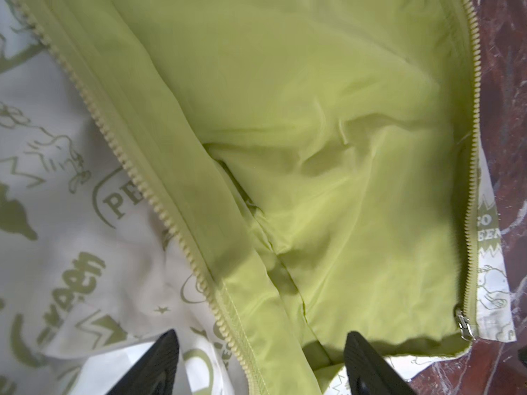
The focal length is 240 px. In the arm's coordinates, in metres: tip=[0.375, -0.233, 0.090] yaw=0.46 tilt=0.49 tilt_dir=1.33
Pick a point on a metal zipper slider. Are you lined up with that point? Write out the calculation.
Metal zipper slider: at (463, 321)
Spot straight below the gripper: (241, 312)
Offset right in the picture ~ 0.243 m
Offset up in the picture ~ -0.071 m
Picture right, in the arm's axes = (cos(yaw), sin(yaw)) = (cos(0.46), sin(0.46)) = (0.896, 0.444)
Picture up, in the arm's axes = (-sin(yaw), cos(yaw)) = (-0.444, 0.896)
Move = offset right * picture right + offset up * picture up = 0.243 * (0.896, 0.444) + (-0.071) * (-0.444, 0.896) = (0.249, 0.044) m
Target = tip + move = (0.375, -0.233) + (0.249, 0.044) = (0.624, -0.189) m
Distance to move = sqrt(0.249**2 + 0.044**2) = 0.253 m
Lined up (within 0.02 m)? 0.253 >= 0.02, so no
